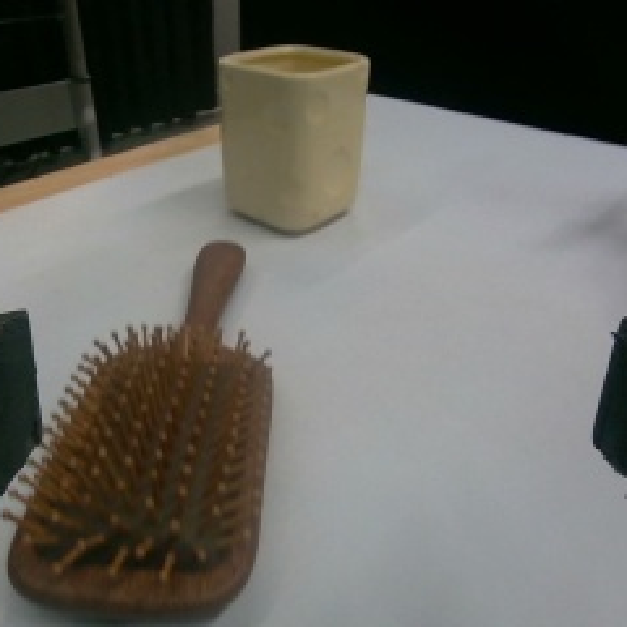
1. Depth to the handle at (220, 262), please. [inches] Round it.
13in
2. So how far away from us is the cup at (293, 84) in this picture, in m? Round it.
0.34m
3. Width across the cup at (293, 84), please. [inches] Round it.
4in
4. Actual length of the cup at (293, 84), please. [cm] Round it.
14cm
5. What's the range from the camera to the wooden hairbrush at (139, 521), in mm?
181mm
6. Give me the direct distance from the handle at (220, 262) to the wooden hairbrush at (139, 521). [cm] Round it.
19cm
